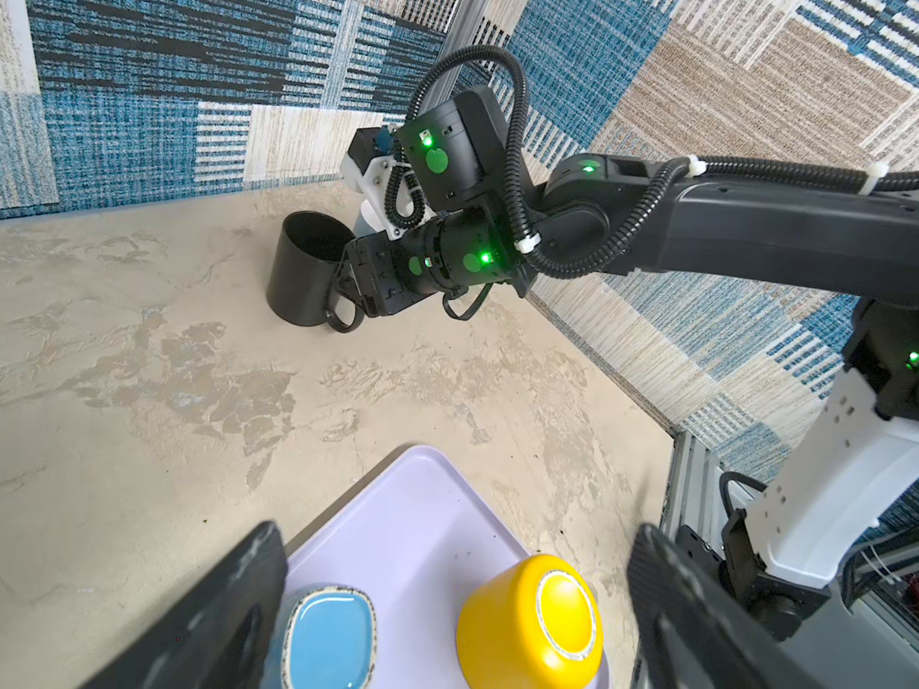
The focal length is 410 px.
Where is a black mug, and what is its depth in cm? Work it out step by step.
Position in the image: (307, 270)
Endpoints: (312, 325), (326, 214)
Size in pixels = √((326 - 312)² + (325 - 214)²) = 112 px
True size ≈ 12.0 cm
Distance = focal length · true size / size in pixels = 410 · 12.0 / 112 = 43.9 cm
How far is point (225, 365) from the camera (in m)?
0.395
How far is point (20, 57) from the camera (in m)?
0.340
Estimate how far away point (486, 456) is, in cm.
47.4
